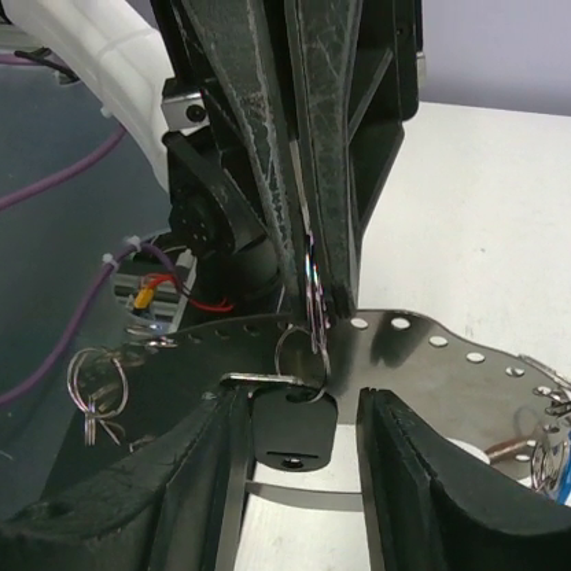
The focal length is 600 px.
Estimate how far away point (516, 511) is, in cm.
7.4
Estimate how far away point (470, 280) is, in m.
0.489
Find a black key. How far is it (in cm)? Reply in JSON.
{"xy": [295, 419], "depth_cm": 14.4}
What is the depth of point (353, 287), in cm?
13.1
